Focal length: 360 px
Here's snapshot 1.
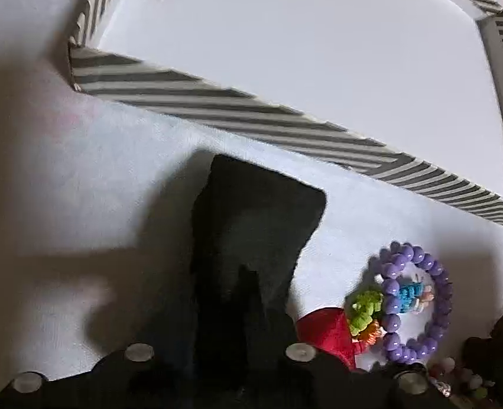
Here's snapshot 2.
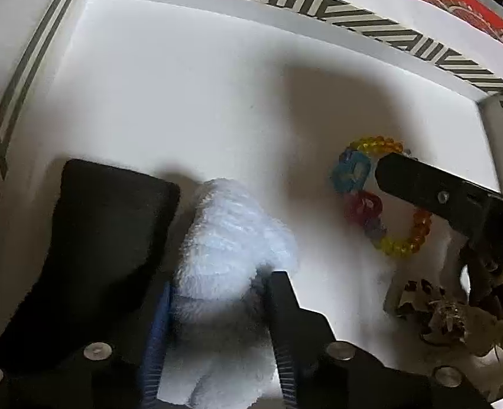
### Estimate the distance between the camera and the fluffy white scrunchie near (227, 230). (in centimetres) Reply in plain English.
Roughly 11.8 cm from the viewpoint.

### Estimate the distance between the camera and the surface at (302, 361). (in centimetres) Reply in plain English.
It's roughly 7.8 cm from the lens.

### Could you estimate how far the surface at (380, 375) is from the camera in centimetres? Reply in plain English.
7.0 cm, roughly.

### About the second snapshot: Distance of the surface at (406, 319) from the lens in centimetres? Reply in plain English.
It's 17.5 cm away.

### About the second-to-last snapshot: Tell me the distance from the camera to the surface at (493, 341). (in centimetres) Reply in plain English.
18.2 cm, roughly.

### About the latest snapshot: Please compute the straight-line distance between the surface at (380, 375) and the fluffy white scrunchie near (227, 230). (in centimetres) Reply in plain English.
That's roughly 6.7 cm.

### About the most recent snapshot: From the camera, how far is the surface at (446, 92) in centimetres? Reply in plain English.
About 25.1 cm from the camera.

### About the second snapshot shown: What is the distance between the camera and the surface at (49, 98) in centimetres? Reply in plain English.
Approximately 15.6 cm.

